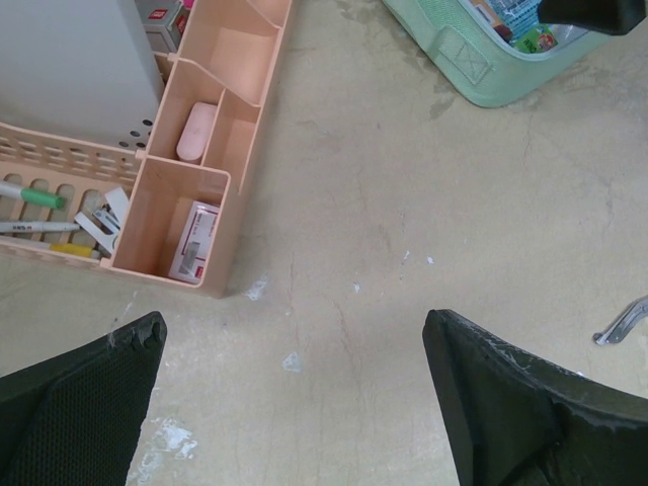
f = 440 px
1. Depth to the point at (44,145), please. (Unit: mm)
325
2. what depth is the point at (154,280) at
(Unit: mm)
294
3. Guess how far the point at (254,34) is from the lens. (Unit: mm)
399
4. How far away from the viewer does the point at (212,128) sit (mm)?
348
